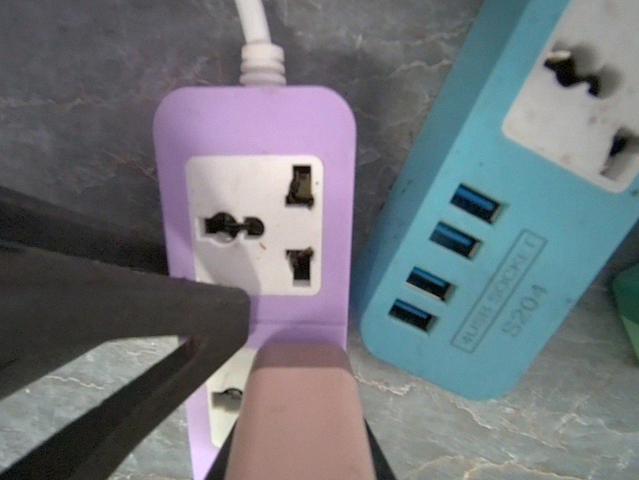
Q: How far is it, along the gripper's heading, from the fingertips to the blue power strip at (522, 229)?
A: 0.009 m
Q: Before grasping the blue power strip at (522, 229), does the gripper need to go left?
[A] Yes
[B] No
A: B
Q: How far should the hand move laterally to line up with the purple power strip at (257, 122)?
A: left 0.008 m
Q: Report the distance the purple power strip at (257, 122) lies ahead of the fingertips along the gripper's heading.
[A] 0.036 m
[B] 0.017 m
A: B
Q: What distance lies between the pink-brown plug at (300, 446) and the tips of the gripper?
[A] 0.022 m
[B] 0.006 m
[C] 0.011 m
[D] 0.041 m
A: D
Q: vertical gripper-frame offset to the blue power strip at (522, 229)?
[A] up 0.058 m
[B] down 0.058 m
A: A
